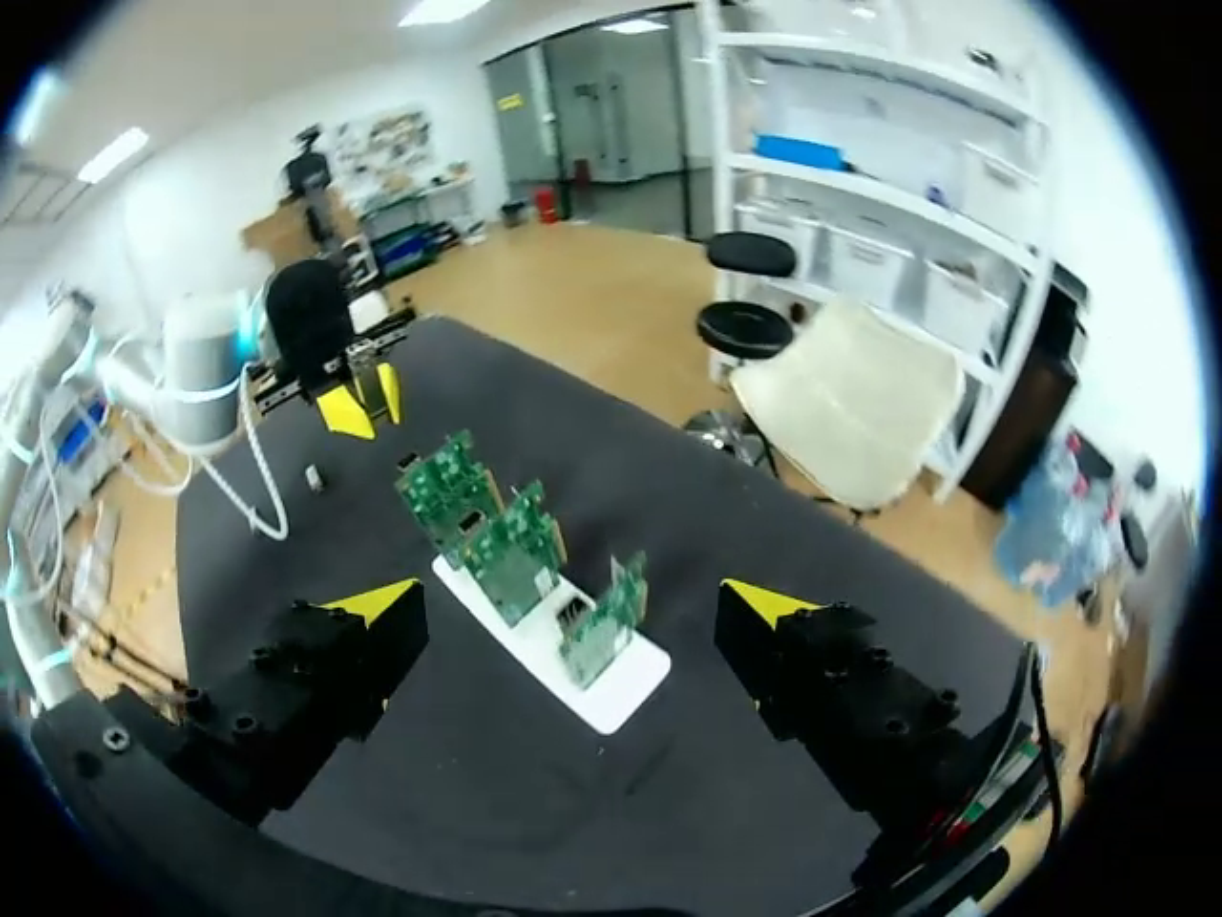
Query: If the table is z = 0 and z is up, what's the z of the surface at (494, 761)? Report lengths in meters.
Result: Approximately 0.000 metres
